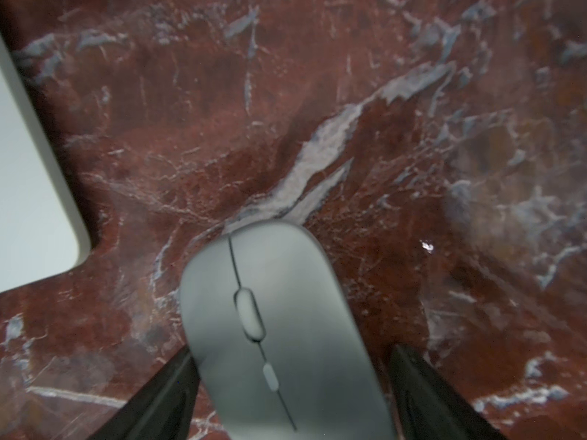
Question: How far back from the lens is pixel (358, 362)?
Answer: 3.3 inches

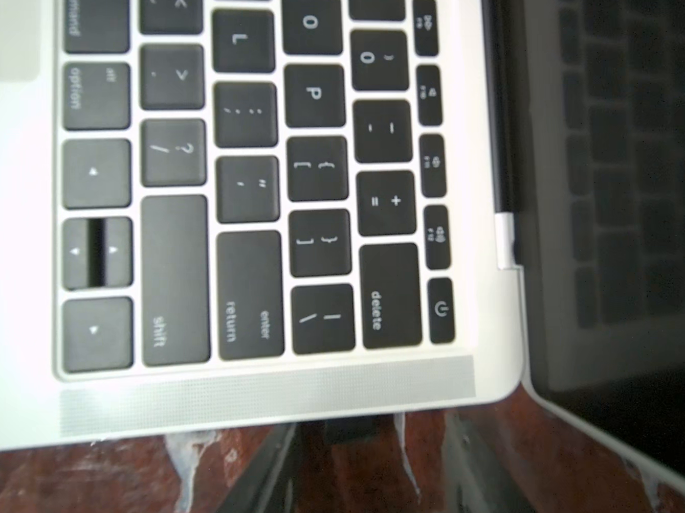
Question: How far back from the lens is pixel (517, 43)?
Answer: 3.4 inches

